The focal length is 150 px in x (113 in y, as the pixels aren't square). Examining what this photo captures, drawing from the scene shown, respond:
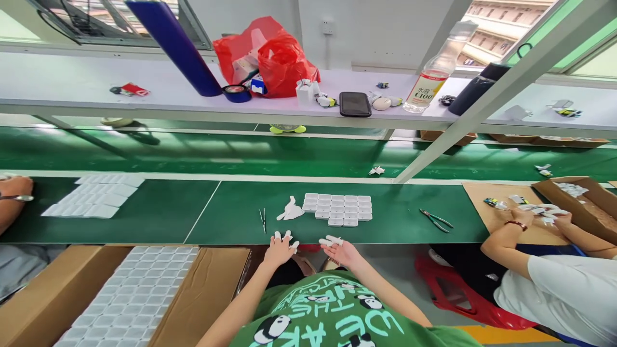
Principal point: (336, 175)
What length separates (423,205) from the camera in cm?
71.0

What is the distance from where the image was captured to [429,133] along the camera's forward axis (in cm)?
102.0

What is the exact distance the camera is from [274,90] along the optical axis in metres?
0.392

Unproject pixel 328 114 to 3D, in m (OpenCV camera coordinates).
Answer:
(-0.022, -0.217, 0.403)

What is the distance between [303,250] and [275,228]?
0.650 metres

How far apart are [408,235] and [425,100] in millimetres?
646

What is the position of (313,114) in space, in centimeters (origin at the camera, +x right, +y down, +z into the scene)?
(-6.3, -22.2, 40.7)

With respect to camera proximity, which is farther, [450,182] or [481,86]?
[450,182]

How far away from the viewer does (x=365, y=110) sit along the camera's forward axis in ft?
1.298

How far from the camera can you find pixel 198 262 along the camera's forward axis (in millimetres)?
579

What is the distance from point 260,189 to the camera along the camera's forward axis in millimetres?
712

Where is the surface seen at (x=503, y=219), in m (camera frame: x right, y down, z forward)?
(0.774, 0.267, 0.696)

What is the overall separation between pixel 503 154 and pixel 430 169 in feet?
2.020

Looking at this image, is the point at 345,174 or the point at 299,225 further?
the point at 345,174

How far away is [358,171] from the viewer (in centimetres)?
83.3

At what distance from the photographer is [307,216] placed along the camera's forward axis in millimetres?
653

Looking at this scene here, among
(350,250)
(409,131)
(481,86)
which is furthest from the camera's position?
(409,131)

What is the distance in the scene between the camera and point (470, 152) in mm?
1079

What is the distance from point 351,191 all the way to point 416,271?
1124 mm

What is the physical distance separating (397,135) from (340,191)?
77.2 cm

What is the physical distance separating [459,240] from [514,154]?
38.81 inches

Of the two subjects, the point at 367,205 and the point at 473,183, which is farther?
the point at 473,183

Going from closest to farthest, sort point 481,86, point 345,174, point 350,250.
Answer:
point 481,86
point 350,250
point 345,174
